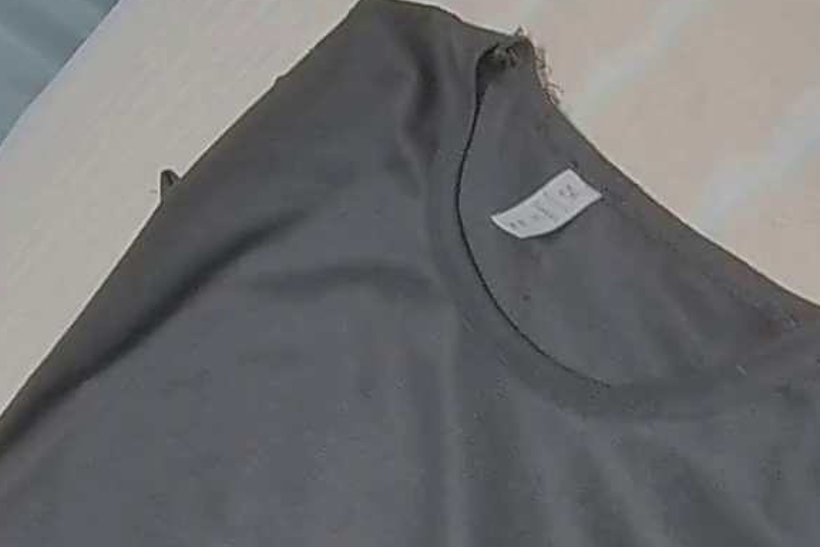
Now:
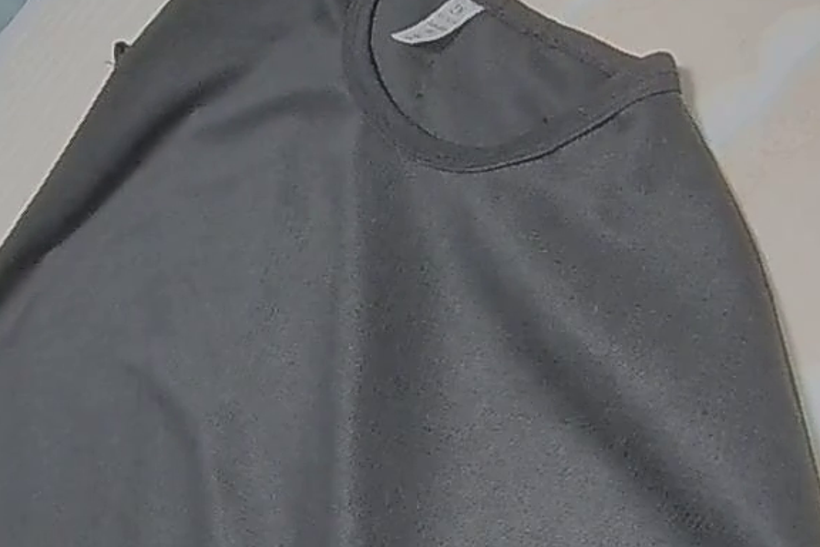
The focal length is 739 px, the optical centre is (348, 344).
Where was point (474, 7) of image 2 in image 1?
[589, 193]
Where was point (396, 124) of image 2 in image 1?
[499, 330]
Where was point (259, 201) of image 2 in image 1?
[333, 391]
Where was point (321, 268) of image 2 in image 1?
[412, 499]
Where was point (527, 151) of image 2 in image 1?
[668, 402]
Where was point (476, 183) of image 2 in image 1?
[605, 431]
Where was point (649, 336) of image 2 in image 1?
out of view
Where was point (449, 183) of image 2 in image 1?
[570, 424]
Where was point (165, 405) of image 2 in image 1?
out of view
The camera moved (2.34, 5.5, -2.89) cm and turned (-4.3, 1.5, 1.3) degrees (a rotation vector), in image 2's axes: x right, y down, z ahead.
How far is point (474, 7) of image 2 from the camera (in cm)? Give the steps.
Match in image 1: (589, 193)
Lens distortion: too large to triangulate
Depth by eye ~ 25.1 cm
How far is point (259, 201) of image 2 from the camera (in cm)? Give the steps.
Match in image 1: (333, 391)
Lens distortion: small
With the camera's turn undone = (333, 391) rotated by (4.3, -1.5, -1.3) degrees = (314, 336)
Parallax in y = 336 - 201 = 135 px
Pixels from centre = 336 - 344 = -8 px
Depth = (focal length * move down - pixels from centre * move ahead) / parallax = (739 * 5.5 - (-8) * (-2.89)) / 135 = (4064.5 - 23.12) / 135 = 4041.38 / 135 = 29.9 cm
